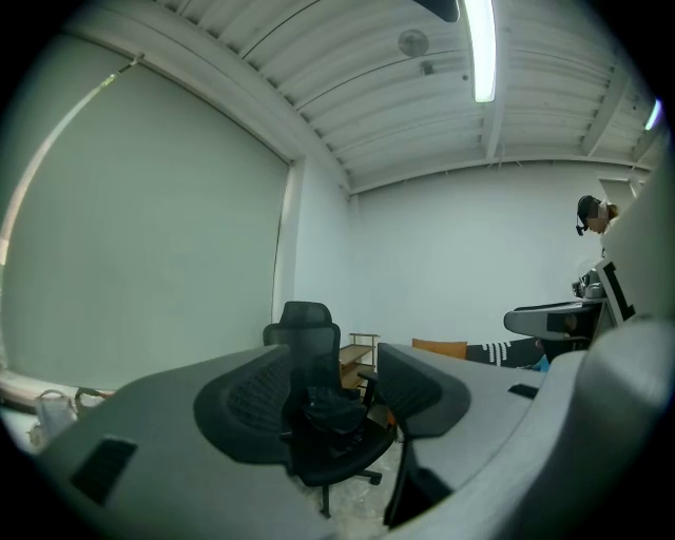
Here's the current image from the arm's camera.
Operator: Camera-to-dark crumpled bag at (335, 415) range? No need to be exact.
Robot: 0.7 m
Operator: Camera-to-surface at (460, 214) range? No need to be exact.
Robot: 1.7 m
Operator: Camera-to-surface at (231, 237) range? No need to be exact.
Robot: 1.0 m
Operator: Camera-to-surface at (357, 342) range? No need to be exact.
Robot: 1.9 m
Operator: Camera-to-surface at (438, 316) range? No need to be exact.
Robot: 1.6 m
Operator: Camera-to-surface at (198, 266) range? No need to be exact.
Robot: 0.8 m
